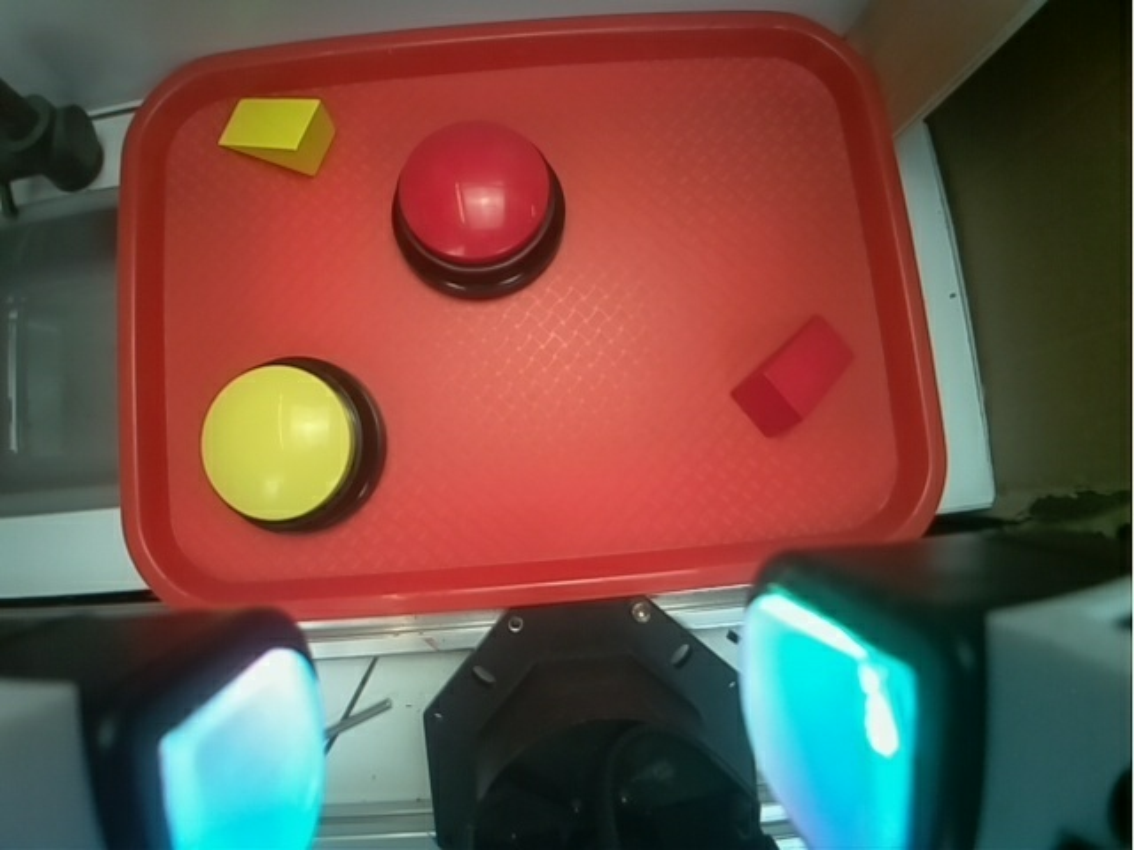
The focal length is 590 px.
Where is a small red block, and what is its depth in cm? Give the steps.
Pixel: (794, 376)
Opposite edges: (750, 420), (841, 338)
Size in the image = sqrt((841 - 750)^2 + (420 - 338)^2) = 122 px
Physical size: about 6.8 cm
Distance = focal length * physical size / size in the image = 590 * 6.8 / 122 = 32.9 cm
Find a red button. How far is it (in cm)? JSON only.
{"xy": [475, 195], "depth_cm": 29.8}
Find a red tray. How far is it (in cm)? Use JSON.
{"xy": [534, 565], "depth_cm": 31.6}
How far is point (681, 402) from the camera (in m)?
0.33
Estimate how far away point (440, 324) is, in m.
0.33
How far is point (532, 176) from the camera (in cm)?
30.4
